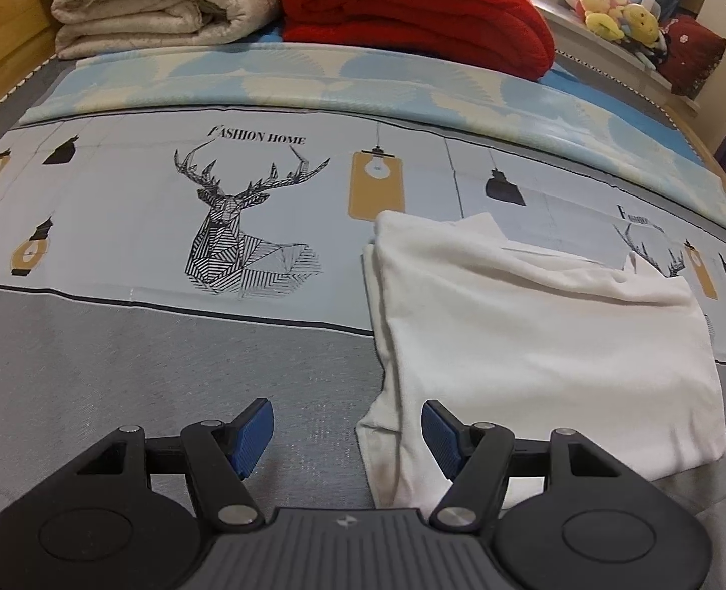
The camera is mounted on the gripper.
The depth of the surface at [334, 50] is 60 cm.
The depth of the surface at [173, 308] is 29 cm.
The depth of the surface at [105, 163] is 37 cm.
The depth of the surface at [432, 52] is 64 cm.
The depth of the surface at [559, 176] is 50 cm.
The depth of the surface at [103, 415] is 23 cm.
